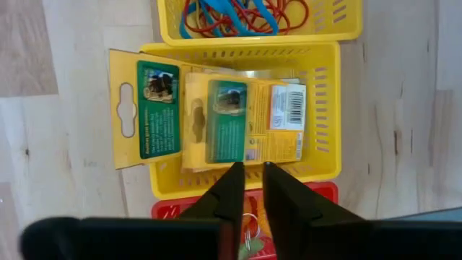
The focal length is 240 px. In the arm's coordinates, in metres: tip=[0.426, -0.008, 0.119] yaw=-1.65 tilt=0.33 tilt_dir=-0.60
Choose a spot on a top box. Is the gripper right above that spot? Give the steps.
Top box: at (242, 123)
Going straight down, the gripper lands at: (228, 148)
Offset right in the image ~ 0.012 m
Offset up in the image ~ 0.019 m
Image right, in the arm's axes = (cos(yaw), sin(yaw)) = (cos(-1.65), sin(-1.65)) = (-0.079, -0.997)
Image up, in the arm's axes = (-sin(yaw), cos(yaw)) = (0.997, -0.079)
Move = offset right * image right + offset up * image up = 0.012 * (-0.079, -0.997) + 0.019 * (0.997, -0.079) = (0.018, -0.013) m
Goal = tip + move = (0.426, -0.008) + (0.018, -0.013) = (0.444, -0.021) m
Length of the move = sqrt(0.018**2 + (-0.013)**2) = 0.022 m
Lined up (within 0.02 m)? 0.022 >= 0.02, so no
